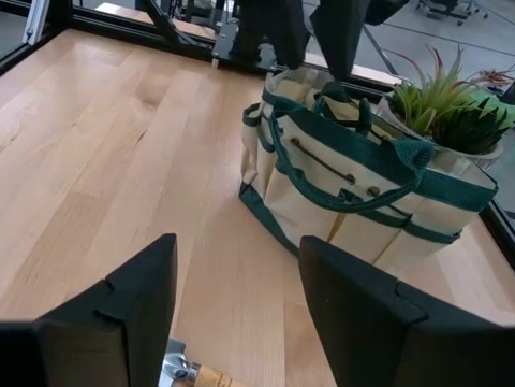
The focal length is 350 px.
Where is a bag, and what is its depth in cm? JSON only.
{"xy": [348, 183], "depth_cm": 27.7}
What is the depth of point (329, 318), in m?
0.086
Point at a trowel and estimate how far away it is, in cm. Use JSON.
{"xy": [184, 371], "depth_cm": 25.5}
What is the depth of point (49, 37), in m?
0.617
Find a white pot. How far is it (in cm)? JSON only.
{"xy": [491, 156], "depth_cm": 33.7}
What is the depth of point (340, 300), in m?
0.080
